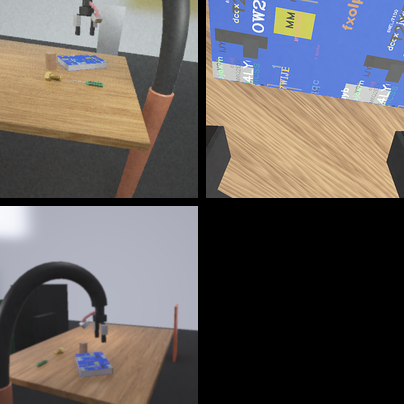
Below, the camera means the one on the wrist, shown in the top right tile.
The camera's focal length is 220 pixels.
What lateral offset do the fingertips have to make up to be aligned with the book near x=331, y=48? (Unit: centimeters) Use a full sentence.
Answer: The side-to-side move that centers the gripper on the book near x=331, y=48 is 1.7 centimeters right.
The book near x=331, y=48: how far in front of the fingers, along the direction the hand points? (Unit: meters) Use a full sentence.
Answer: In the gripper's forward direction, the gap from the tips to the book near x=331, y=48 measures 0.110 meters.
